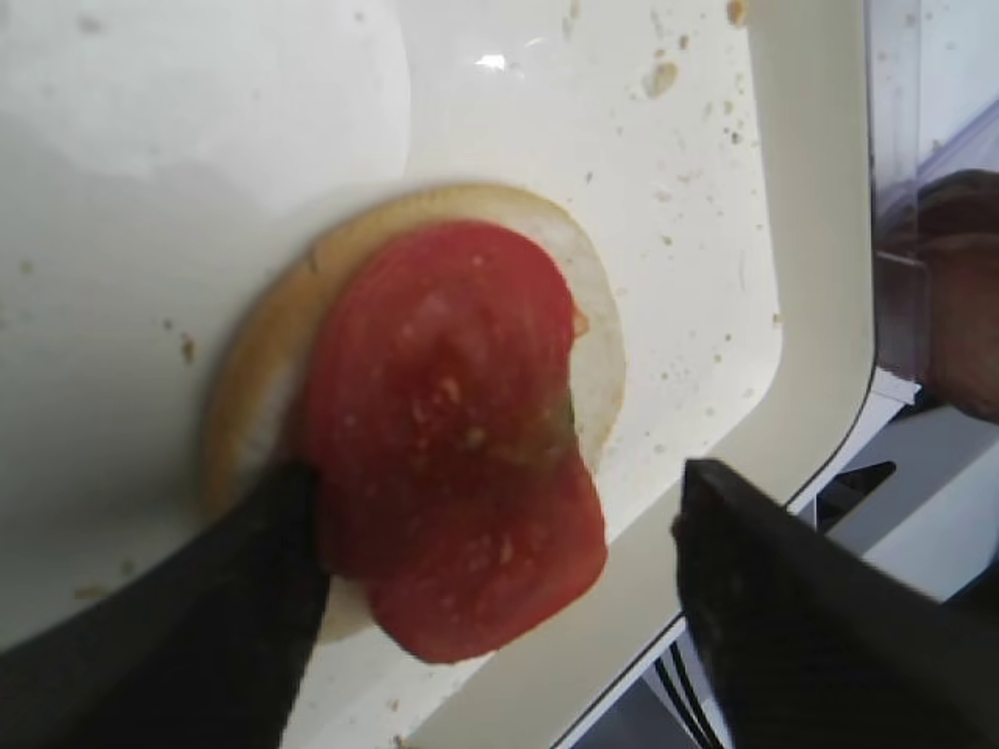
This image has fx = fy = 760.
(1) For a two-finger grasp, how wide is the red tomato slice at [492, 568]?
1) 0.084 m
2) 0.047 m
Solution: 2
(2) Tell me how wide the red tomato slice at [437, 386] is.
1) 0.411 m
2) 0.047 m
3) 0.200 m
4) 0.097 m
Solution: 2
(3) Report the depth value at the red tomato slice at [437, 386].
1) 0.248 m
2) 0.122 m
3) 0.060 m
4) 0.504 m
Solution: 2
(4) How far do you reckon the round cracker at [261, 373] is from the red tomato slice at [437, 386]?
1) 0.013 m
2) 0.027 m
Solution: 2
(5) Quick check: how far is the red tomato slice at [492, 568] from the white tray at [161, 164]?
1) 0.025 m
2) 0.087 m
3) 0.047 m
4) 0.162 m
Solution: 2
